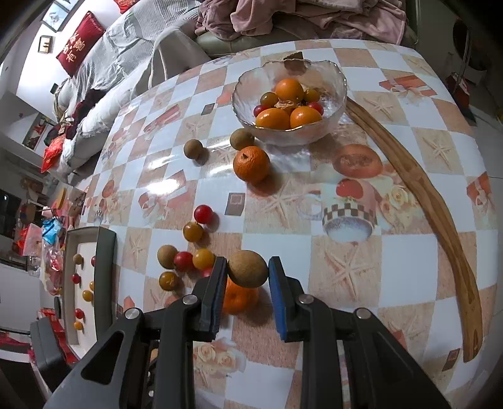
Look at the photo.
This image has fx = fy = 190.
In reality, the orange located at column 252, row 162 is 3.5 cm wide.
In terms of distance to the camera, between the orange located at column 252, row 162 and the brown fruit located at column 248, row 270 the larger belongs to the orange.
